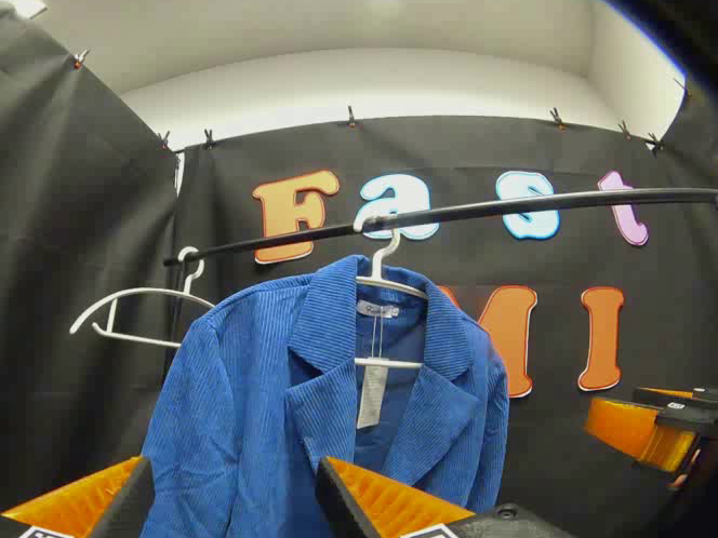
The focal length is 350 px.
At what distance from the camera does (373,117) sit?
1.12m

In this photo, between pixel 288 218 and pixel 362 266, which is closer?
pixel 362 266

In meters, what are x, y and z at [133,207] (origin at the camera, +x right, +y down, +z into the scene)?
(-0.670, -0.230, 0.877)

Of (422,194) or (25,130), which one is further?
(422,194)

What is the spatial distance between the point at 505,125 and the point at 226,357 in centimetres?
117.8

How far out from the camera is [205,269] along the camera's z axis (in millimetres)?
979

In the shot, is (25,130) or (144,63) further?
(144,63)

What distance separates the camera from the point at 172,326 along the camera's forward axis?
100.1cm

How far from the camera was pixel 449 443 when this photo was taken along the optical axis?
1.057 ft

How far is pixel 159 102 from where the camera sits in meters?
2.02

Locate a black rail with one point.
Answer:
(469, 211)

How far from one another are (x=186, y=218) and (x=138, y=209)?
20.0cm

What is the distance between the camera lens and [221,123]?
6.077 ft

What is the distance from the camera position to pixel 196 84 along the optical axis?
6.628 ft

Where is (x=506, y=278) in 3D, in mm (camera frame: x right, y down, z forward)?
(385, 19, 831)

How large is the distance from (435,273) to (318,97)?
1559 millimetres

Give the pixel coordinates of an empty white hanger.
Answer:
(140, 315)

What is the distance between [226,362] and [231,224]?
2.727ft

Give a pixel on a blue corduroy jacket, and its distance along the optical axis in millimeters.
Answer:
[264,440], 270 millimeters

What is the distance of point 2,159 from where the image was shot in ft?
1.25
